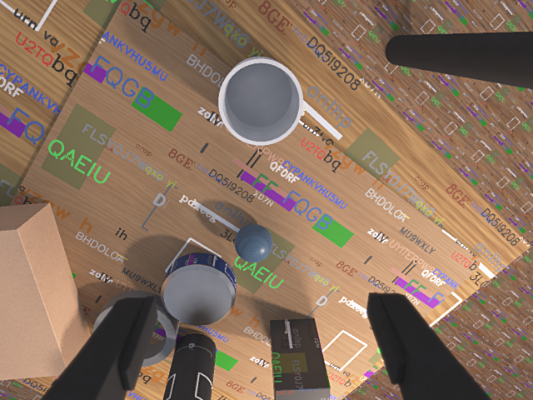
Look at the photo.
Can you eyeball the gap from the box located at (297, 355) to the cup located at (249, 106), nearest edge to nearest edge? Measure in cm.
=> 24.7
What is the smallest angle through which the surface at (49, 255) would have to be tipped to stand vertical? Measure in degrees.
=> 0
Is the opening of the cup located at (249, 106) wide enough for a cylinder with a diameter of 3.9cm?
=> yes
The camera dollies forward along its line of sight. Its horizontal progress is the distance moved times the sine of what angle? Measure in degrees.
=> 23
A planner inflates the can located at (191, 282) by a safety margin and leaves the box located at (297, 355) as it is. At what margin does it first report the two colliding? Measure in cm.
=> 6.1
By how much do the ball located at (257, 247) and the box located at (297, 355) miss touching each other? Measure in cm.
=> 10.5
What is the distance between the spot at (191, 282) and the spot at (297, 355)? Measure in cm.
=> 14.7
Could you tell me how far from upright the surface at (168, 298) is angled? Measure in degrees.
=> 88
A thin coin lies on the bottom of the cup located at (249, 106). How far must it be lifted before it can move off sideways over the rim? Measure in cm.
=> 6.1
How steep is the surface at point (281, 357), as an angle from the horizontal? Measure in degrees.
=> 90
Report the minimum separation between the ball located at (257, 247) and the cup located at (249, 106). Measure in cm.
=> 10.2
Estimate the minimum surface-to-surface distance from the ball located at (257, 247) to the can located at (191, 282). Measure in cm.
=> 2.6
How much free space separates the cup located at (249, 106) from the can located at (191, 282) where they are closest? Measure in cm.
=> 15.4
